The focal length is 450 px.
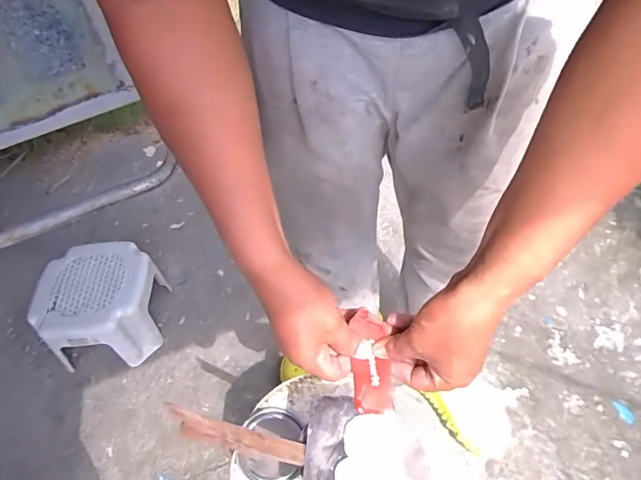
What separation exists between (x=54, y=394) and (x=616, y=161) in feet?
3.94

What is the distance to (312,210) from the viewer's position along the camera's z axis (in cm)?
65.3

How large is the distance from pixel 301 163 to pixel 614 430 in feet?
2.89

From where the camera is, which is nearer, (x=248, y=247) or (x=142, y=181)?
(x=248, y=247)

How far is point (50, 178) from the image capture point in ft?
5.23

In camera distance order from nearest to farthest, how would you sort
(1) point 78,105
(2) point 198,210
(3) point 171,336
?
(1) point 78,105 → (3) point 171,336 → (2) point 198,210

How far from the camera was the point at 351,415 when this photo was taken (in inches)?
19.96

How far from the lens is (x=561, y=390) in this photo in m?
1.01

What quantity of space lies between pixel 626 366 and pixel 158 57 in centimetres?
116.9

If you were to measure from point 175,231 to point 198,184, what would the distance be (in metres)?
1.08

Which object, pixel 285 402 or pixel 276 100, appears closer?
pixel 276 100

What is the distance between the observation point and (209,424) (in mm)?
398

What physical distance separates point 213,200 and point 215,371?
797 millimetres

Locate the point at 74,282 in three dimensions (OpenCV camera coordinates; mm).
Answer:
(-596, 102, 1051)

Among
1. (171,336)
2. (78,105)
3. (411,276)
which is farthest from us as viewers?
(171,336)

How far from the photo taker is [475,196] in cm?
58.3

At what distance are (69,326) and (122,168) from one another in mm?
820

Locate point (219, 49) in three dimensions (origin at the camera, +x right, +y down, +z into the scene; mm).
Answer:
(-81, -151, 349)

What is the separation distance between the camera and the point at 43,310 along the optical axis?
1006mm

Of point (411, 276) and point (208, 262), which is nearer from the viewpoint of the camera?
point (411, 276)

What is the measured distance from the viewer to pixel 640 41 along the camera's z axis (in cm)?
27.8

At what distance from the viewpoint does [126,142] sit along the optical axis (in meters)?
1.72

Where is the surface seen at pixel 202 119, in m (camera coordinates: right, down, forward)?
(-0.095, -0.096, 0.352)
